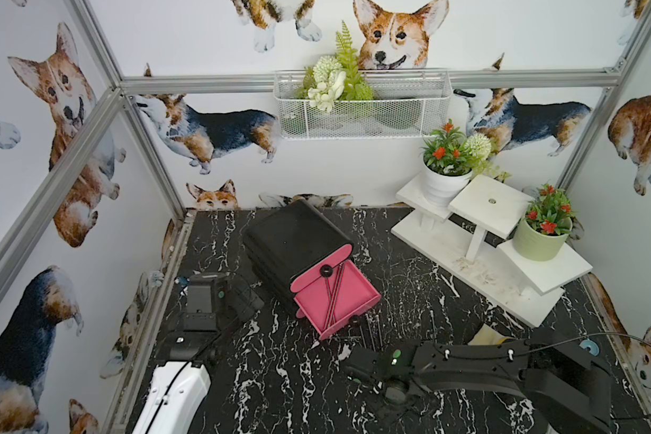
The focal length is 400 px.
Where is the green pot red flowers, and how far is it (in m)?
(542, 233), 0.833 m
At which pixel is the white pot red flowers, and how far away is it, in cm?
(450, 159), 92.1 cm
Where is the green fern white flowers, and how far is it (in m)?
(328, 80), 0.811 m
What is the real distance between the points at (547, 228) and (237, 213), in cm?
87.3
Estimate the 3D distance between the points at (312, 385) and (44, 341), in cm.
51.5
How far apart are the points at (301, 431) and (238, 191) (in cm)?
73.0
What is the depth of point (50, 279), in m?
0.722
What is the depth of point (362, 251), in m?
1.134
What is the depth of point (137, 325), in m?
1.029
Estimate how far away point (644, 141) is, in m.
0.913
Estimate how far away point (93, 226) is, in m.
0.847
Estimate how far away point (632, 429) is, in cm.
82.6
